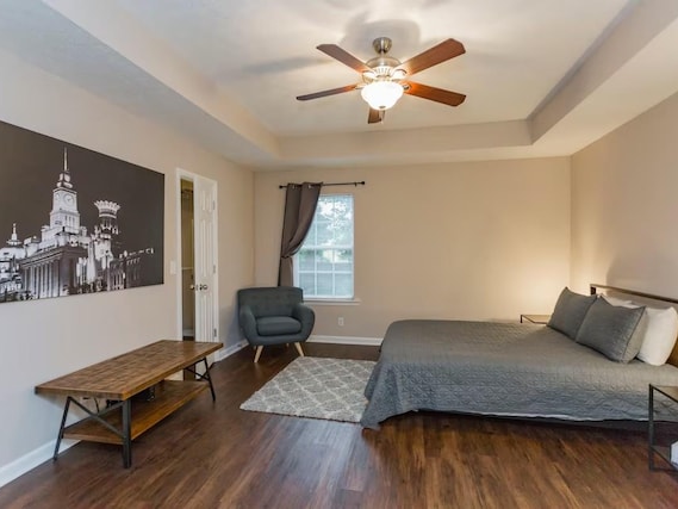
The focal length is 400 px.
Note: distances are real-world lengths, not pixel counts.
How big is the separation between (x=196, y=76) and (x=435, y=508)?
3.26 metres

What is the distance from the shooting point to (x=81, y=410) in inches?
109

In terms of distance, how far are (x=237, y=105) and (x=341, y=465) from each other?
10.4 ft

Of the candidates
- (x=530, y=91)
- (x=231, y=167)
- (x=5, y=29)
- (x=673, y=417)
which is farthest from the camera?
(x=231, y=167)

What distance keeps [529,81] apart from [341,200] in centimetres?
278

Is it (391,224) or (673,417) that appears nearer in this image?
(673,417)

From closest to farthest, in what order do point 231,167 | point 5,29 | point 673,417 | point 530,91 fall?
point 5,29 < point 673,417 < point 530,91 < point 231,167

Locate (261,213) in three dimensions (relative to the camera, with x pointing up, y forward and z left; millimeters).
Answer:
(579, 5710, 1107)

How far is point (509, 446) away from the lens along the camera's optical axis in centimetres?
266

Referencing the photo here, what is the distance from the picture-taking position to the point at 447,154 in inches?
186

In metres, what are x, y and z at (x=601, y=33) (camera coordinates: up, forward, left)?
(1.41, 2.58, -1.68)

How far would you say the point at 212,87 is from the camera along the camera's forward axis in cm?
332

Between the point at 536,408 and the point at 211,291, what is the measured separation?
3.46 meters

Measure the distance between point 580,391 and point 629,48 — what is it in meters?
2.13

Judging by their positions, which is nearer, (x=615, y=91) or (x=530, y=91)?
(x=615, y=91)

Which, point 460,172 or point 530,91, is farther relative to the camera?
point 460,172

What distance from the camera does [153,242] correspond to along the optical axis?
3.50 meters

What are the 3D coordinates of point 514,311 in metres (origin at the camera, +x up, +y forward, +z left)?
(-0.72, 5.06, -2.20)

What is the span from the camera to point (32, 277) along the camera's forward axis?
94.5 inches

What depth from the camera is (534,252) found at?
16.4ft

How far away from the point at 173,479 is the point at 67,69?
8.34ft

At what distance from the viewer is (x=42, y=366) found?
8.12 ft

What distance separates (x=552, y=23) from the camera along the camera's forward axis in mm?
2475
